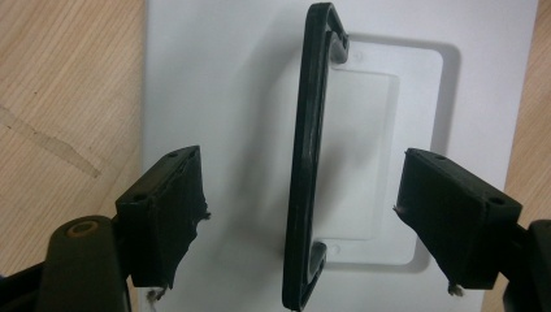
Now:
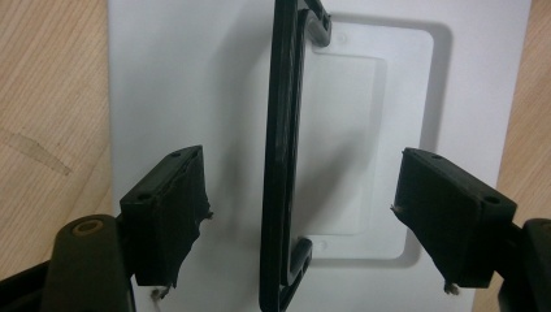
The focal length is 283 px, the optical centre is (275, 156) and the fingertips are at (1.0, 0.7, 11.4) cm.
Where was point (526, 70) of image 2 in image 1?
[531, 88]
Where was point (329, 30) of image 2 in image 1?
[347, 48]
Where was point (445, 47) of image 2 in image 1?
[453, 65]
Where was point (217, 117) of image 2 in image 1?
[242, 124]
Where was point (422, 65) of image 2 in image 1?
[433, 82]
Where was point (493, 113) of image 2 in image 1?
[499, 127]
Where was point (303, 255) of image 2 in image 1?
[318, 257]
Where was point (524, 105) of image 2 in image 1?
[529, 121]
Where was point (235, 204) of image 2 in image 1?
[252, 206]
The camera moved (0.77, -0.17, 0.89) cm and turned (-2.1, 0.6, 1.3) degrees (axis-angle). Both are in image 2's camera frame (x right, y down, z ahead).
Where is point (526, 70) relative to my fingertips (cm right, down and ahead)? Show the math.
In image 1: (531, 88)
Lens distortion: small
Without the rotation = (531, 88) rotated by (2.1, -0.6, -1.3) degrees = (526, 72)
Shift in y = 72 - 70 = 2 px, too small to triangulate
Depth ~ 14.9 cm
Right of the camera ~ 13.4 cm
Down from the camera ~ -4.5 cm
Offset = (right, down, depth) - fingertips = (13.4, -4.5, 14.9) - (1.0, 0.7, 11.4) = (12.4, -5.2, 3.5) cm
Between the fingers? no
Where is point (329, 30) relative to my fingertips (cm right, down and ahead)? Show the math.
In image 1: (347, 48)
Lens distortion: small
Without the rotation = (347, 48) rotated by (2.1, -0.6, -1.3) degrees = (342, 35)
Shift in x = 342 - 329 = 13 px
Pixels from centre = 342 - 275 = 67 px
Depth = (focal length * move right - pixels from centre * move ahead) / shift = (283 * 0.77 - 67 * 0.89) / 13 = (217.91 - 59.63) / 13 = 158.28 / 13 = 12.2 cm
Right of the camera = (x - centre x) * depth / focal length = (329 - 275) * 12.2 / 283 = 2.3 cm
Down from the camera = (y - centre y) * depth / focal length = (30 - 156) * 12.2 / 283 = -5.4 cm
Offset = (right, down, depth) - fingertips = (2.3, -5.4, 12.2) - (1.0, 0.7, 11.4) = (1.3, -6.1, 0.8) cm
Between the fingers? no
